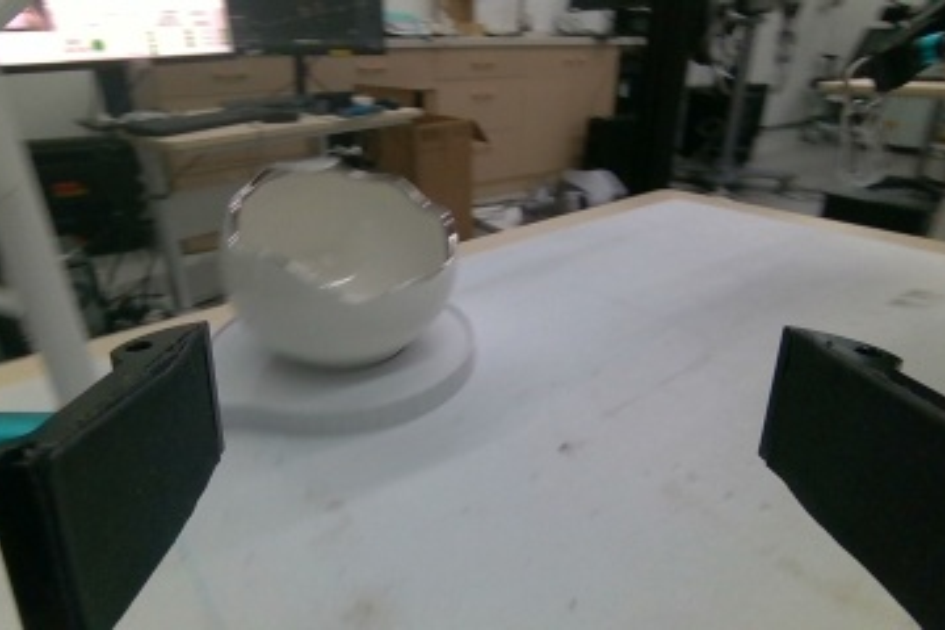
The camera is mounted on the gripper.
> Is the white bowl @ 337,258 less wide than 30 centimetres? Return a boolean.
true
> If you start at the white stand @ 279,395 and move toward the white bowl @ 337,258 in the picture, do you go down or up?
up
